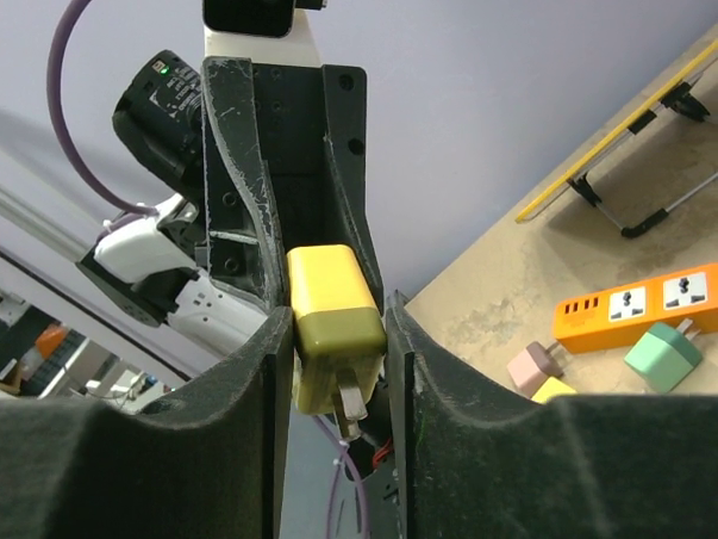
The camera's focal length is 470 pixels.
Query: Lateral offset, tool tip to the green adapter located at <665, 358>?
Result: Close to 26.3 cm to the right.
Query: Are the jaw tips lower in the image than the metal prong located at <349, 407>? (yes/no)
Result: No.
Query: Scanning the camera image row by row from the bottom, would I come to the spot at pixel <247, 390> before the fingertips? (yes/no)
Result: Yes.
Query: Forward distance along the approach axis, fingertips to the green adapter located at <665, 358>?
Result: About 9.5 cm along the axis.
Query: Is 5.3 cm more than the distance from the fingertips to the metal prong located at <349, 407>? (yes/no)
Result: yes
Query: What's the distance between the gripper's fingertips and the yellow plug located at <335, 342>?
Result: 2.0 cm away.
